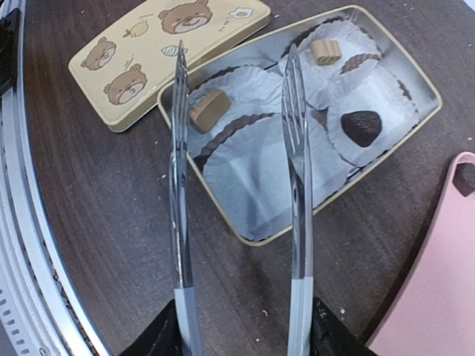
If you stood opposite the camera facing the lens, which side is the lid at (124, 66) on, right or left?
Right.
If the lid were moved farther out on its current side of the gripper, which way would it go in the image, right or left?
Left.
